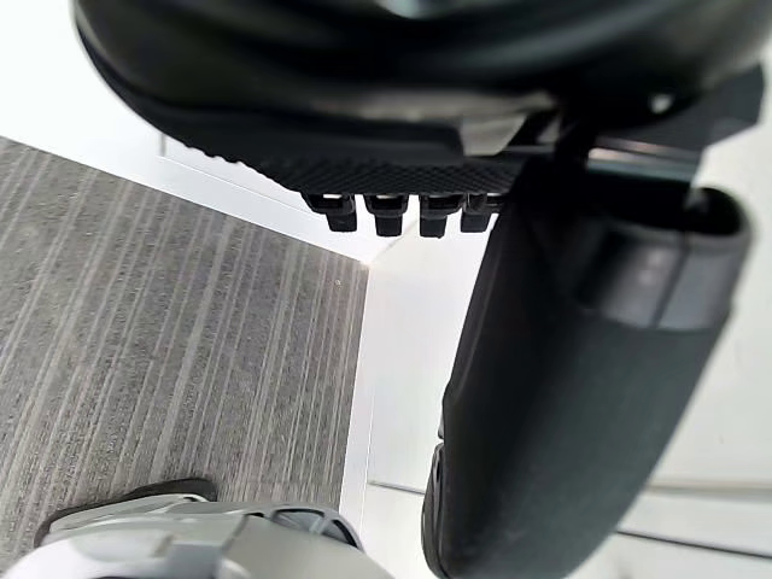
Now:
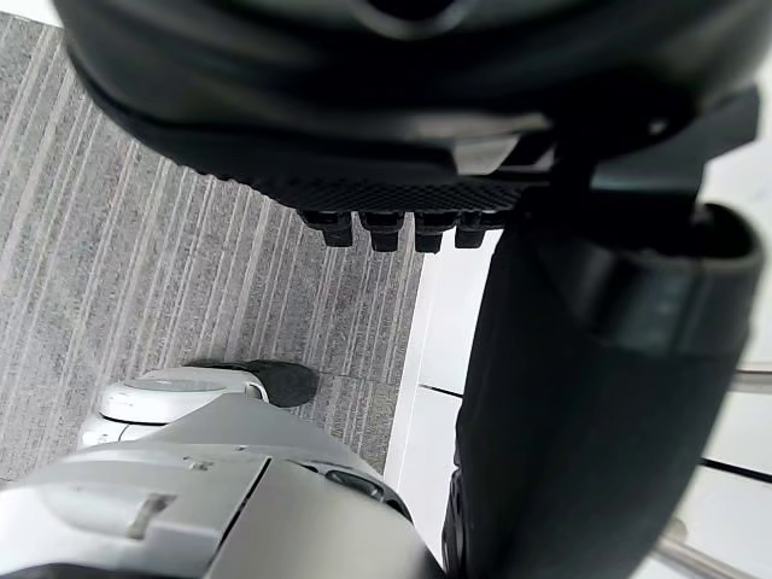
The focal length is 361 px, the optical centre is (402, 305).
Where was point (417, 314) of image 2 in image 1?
[356, 409]
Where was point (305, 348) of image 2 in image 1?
[242, 457]
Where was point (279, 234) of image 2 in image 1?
[215, 340]
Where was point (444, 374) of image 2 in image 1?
[399, 470]
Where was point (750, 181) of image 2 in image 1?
hidden
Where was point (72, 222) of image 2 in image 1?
out of view
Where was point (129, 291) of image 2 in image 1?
[33, 413]
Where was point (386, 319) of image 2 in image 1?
[325, 416]
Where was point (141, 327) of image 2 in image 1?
[45, 455]
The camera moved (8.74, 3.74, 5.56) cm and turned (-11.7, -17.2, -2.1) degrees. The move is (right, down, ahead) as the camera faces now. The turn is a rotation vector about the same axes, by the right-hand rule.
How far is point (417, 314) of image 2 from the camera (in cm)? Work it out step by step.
Same point in image 1: (356, 409)
Lens distortion: small
Without the rotation = (356, 409) rotated by (11.7, 17.2, 2.1) degrees = (463, 333)
Shift in x = 463 − 417 = 46 px
Pixels from centre = 463 − 402 = 61 px
Depth = (focal length × move right − pixels from centre × move ahead) ÷ shift = (361 × 8.74 − 61 × 5.56) ÷ 46 = (3155.14 − 339.16) ÷ 46 = 2815.98 ÷ 46 = 61.2 cm
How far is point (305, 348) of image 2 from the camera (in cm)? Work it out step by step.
Same point in image 1: (242, 457)
Lens distortion: small
Without the rotation = (242, 457) rotated by (11.7, 17.2, 2.1) degrees = (362, 364)
Shift in x = 362 − 305 = 57 px
Pixels from centre = 362 − 402 = -40 px
Depth = (focal length × move right − pixels from centre × move ahead) ÷ shift = (361 × 8.74 − (-40) × 5.56) ÷ 57 = (3155.14 − (-222.4)) ÷ 57 = 3377.54 ÷ 57 = 59.3 cm
